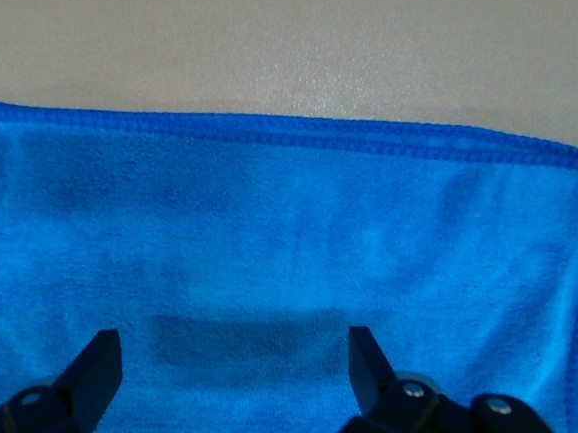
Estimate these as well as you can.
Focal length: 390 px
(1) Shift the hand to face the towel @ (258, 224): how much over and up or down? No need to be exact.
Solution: Right 1 cm and up 5 cm.
